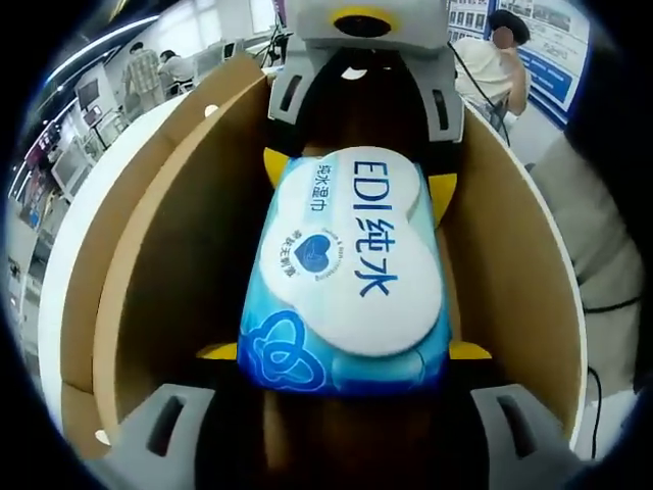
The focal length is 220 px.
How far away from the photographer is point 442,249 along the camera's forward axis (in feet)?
0.49

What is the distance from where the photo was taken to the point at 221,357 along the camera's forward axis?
0.251 ft

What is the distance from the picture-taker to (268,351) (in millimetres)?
73

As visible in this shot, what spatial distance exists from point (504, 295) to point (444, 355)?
0.05 metres

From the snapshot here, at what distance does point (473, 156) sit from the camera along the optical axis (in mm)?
109

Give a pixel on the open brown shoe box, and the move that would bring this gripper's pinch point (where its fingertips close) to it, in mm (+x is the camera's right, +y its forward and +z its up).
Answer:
[173,255], offset (-61, -58, 48)

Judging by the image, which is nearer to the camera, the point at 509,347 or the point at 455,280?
the point at 509,347

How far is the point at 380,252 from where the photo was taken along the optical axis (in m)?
0.08

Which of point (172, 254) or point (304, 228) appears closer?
point (172, 254)

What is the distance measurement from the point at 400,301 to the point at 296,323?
0.126ft

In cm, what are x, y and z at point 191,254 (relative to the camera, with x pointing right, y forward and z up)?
(-6.3, 7.7, -0.2)

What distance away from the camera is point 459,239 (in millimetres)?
134

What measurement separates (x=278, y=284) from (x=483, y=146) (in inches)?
5.30

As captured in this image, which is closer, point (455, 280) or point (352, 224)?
point (352, 224)

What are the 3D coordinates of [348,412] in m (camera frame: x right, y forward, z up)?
(0.006, 0.099, -0.095)

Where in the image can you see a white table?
(71, 225)

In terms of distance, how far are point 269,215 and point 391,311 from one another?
0.227ft

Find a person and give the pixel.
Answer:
(602, 235)

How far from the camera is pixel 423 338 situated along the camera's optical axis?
7.1 cm

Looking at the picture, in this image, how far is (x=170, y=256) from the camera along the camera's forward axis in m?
0.06
